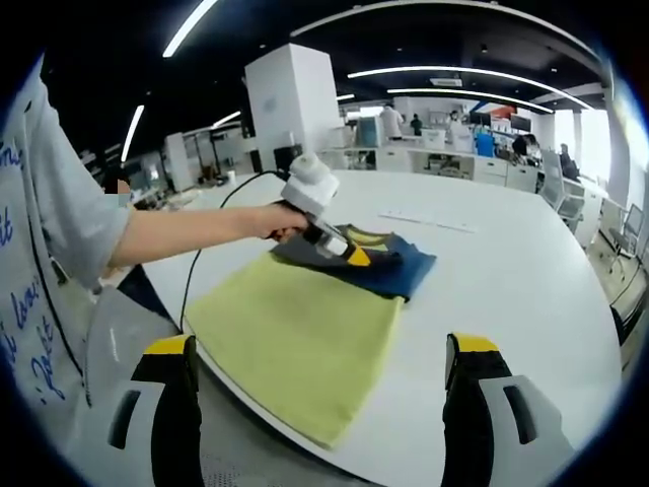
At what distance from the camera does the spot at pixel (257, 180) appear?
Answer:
5 feet.
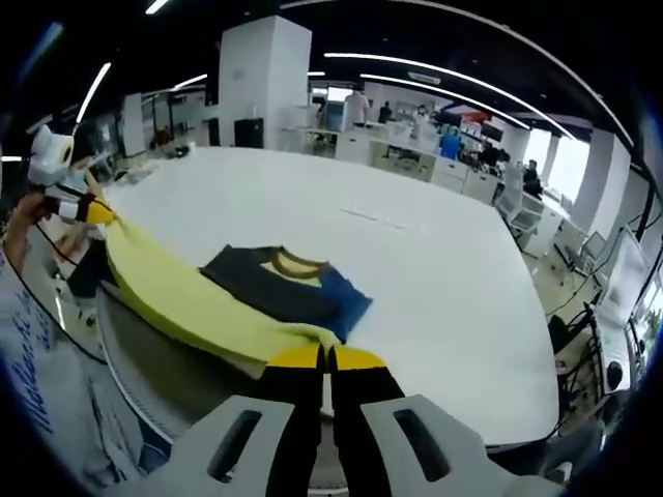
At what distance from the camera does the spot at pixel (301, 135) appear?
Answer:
11 feet.
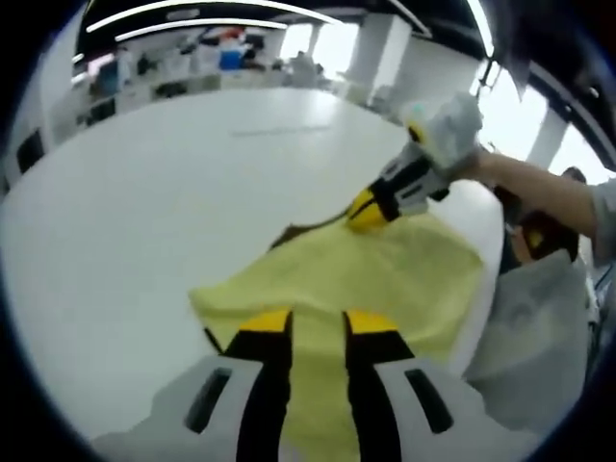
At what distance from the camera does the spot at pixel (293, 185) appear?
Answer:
1 foot.
